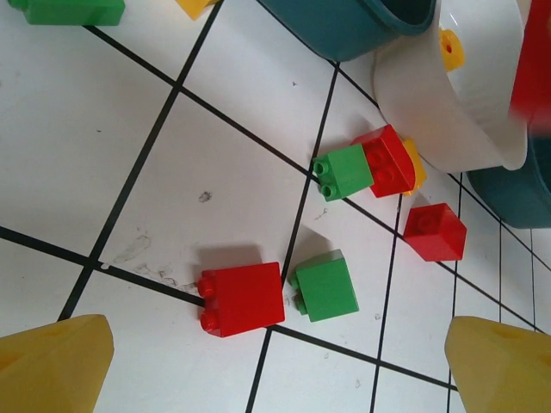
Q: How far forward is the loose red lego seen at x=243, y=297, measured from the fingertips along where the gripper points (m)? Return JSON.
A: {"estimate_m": 0.062}
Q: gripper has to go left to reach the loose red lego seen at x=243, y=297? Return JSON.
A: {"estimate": true}
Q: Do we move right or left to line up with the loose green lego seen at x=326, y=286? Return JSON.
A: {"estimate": "right"}
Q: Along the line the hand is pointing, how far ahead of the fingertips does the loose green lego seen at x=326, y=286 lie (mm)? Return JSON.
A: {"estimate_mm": 84}
